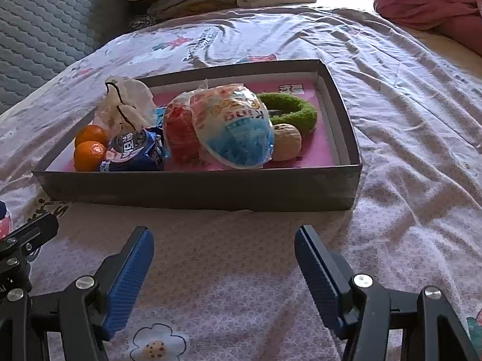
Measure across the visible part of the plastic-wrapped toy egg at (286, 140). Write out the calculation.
Actual size ≈ 2.7 cm
Edges: (285, 160), (288, 124)
Size in the image = √((288 - 285)² + (160 - 124)²) = 36 px
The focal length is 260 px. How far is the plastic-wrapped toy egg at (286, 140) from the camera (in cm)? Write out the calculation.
Depth = focal length · actual size / size in the image = 260 · 2.7 / 36 = 19.5 cm
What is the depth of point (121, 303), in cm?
7.3
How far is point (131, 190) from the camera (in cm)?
19.0
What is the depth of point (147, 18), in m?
1.190
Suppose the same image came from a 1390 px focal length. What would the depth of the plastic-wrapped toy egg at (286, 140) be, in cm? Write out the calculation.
Depth = focal length · actual size / size in the image = 1390 · 2.7 / 36 = 104.3 cm
